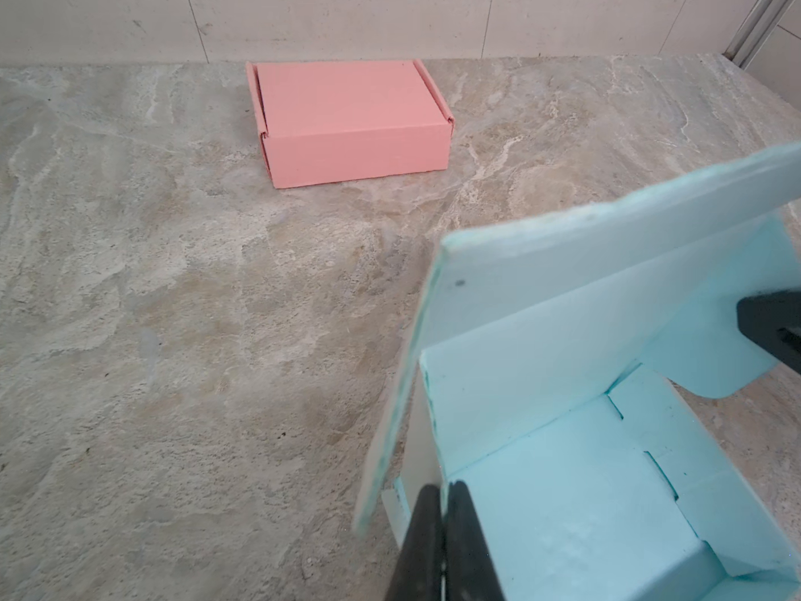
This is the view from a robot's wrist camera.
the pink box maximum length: 154 mm
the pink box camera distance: 303 mm
